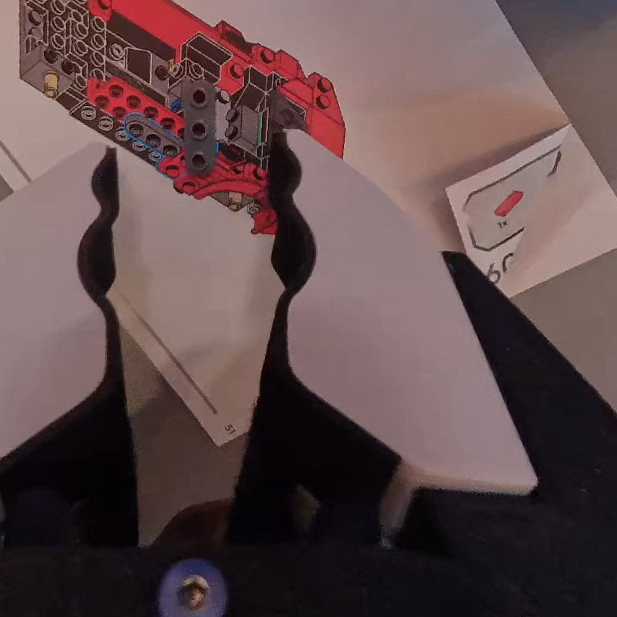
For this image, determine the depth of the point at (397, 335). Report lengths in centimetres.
Around 8.5 cm.

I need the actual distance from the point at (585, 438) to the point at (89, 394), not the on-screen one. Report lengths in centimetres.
Around 5.7 cm.

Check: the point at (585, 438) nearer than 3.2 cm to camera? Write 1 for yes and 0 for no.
0

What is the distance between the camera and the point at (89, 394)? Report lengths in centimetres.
Around 7.1 cm.

